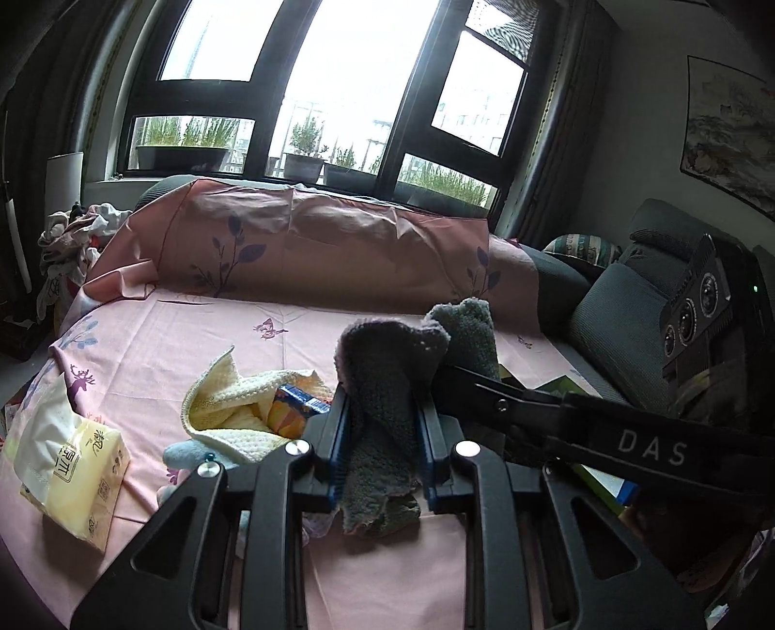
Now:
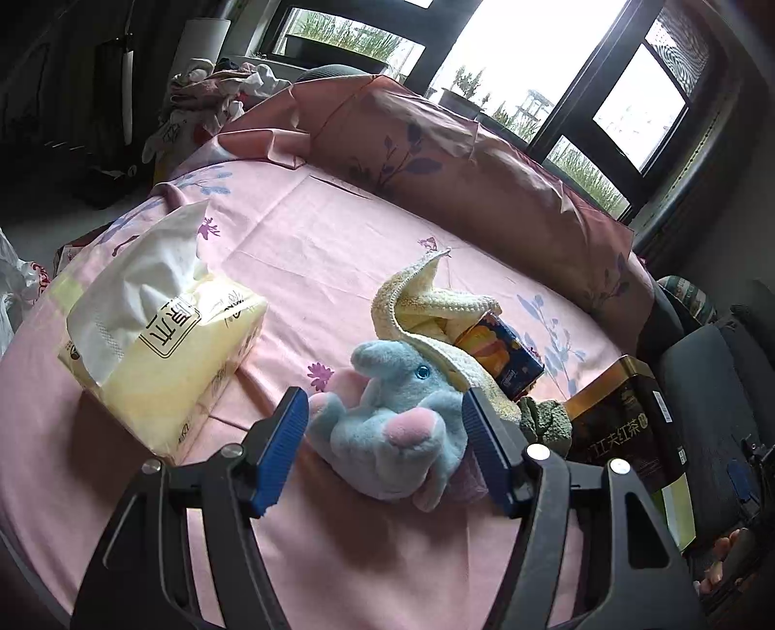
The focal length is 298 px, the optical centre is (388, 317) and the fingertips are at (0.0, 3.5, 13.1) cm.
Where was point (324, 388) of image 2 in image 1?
[176, 482]
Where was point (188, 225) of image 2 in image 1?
[58, 395]
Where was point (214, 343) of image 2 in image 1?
[91, 468]
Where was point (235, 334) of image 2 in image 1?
[102, 459]
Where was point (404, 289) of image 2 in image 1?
[197, 396]
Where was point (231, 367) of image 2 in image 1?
[113, 481]
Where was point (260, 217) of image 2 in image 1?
[121, 357]
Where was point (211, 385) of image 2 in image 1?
[98, 494]
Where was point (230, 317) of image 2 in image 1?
[97, 449]
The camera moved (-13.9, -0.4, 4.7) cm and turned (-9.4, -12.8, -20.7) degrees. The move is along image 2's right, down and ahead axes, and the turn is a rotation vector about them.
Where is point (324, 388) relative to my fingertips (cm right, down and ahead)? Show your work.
Match in image 1: (176, 482)
Lens distortion: too large to triangulate
Estimated depth ≈ 20.2 cm
Right of the camera ≈ -4.5 cm
Down from the camera ≈ 5.0 cm
From the fingertips = (right, down, depth) − fingertips = (-4.5, 5.0, 20.2) − (0.0, 3.5, 13.1) = (-4.5, 1.5, 7.1) cm
Between the fingers? no
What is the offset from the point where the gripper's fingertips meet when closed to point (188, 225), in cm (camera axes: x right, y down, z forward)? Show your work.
Match in image 1: (58, 395)
Lens distortion: too large to triangulate
Estimated depth ≈ 14.4 cm
Right of the camera ≈ -12.0 cm
Down from the camera ≈ -5.5 cm
From the fingertips = (right, down, depth) − fingertips = (-12.0, -5.5, 14.4) − (0.0, 3.5, 13.1) = (-12.0, -9.0, 1.3) cm
Between the fingers? no
